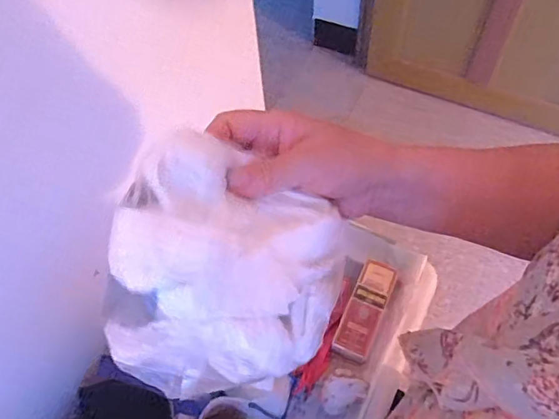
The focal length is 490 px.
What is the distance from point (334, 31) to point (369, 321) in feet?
3.915

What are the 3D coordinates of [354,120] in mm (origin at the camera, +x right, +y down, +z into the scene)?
(266, -317, 1730)

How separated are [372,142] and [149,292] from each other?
6.66 inches

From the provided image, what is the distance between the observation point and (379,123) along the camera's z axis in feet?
5.632

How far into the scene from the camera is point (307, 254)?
0.956 ft

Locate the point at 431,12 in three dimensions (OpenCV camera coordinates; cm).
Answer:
(50.5, -65.4, 161.2)

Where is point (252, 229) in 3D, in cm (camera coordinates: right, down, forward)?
(-1.6, 1.2, 28.1)

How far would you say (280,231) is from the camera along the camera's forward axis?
0.941ft

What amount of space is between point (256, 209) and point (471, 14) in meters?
1.581

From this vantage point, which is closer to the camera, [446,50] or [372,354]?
[372,354]

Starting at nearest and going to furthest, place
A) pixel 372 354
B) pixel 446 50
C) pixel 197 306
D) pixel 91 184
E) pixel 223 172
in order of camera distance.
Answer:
pixel 197 306, pixel 223 172, pixel 91 184, pixel 372 354, pixel 446 50

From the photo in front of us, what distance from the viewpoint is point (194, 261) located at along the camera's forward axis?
0.855 ft

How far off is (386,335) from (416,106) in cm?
102.7

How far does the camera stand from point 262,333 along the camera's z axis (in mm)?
272

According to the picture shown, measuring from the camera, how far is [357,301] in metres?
0.931

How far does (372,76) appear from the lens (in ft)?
5.890

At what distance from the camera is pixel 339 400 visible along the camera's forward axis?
82.3cm

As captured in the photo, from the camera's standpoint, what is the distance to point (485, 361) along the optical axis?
0.208 meters

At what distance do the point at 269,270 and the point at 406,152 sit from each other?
125mm

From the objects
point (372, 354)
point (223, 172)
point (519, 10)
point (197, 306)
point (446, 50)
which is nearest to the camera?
point (197, 306)

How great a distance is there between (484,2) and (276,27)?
70.1 centimetres

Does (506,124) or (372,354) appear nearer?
(372,354)

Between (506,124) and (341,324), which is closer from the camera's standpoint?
(341,324)
